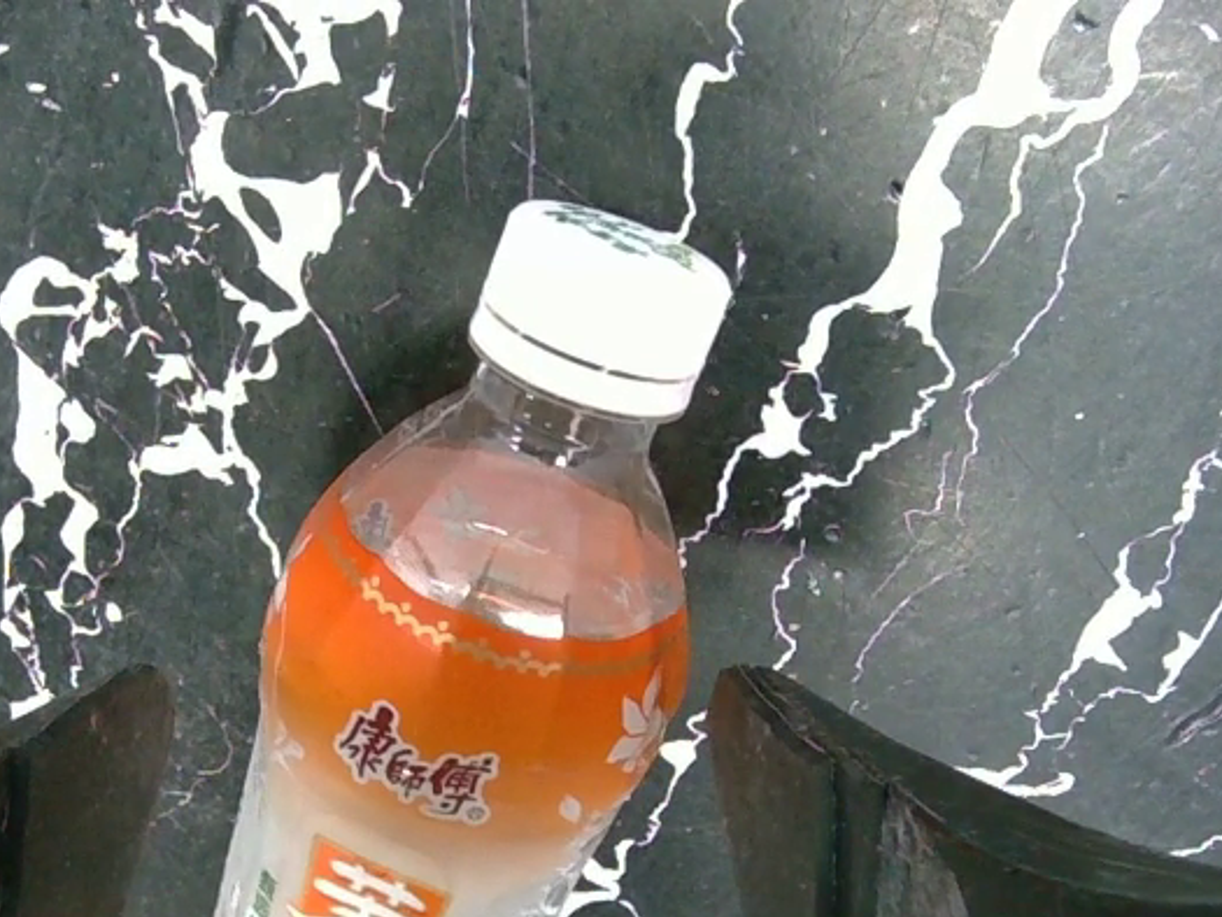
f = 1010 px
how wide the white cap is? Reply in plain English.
Around 28 mm across.
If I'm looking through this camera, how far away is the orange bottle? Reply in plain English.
126 mm.
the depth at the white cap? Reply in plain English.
Approximately 119 mm.
